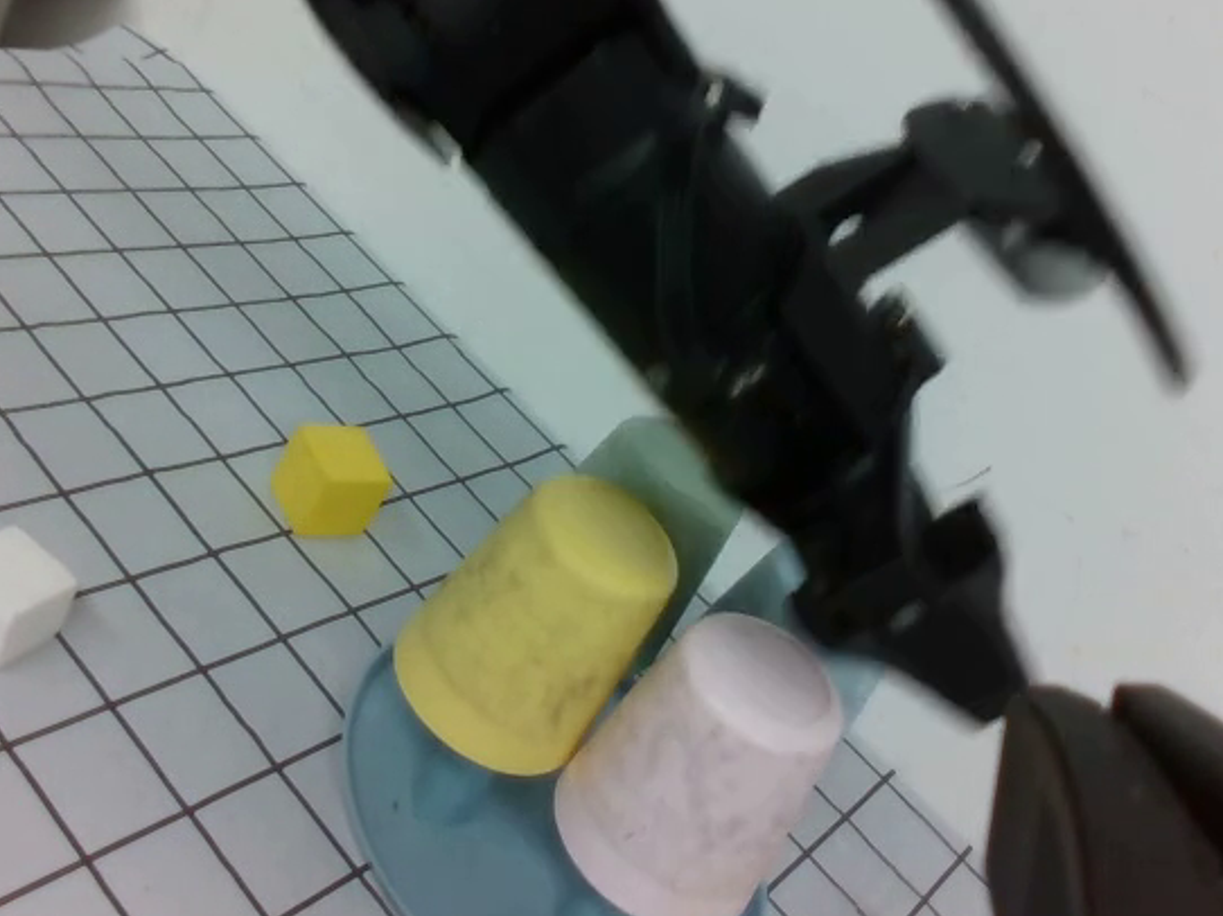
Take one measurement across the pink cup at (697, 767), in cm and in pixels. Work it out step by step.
True size ≈ 5.7 cm
Endpoints: (614, 712), (791, 830)
Size in the image = √((791 − 614)² + (830 − 712)²) = 213 px
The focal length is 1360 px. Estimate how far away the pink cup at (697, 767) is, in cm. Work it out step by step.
Depth = focal length × true size ÷ size in the image = 1360 × 5.7 ÷ 213 = 36.4 cm
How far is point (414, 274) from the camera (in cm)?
72.2
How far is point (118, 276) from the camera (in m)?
0.602
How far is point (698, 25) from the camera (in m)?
0.590
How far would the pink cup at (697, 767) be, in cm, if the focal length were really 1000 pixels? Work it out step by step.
Depth = focal length × true size ÷ size in the image = 1000 × 5.7 ÷ 213 = 26.8 cm
